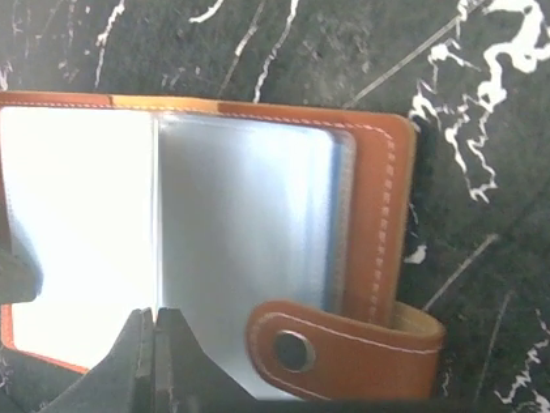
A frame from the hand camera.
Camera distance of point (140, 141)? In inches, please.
Approximately 6.6 in
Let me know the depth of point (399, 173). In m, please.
Approximately 0.127 m
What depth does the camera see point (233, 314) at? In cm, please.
Approximately 15.4 cm
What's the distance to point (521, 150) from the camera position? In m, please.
Approximately 0.119 m
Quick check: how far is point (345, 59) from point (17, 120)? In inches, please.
Approximately 4.4 in
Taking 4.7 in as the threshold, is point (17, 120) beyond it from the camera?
Yep
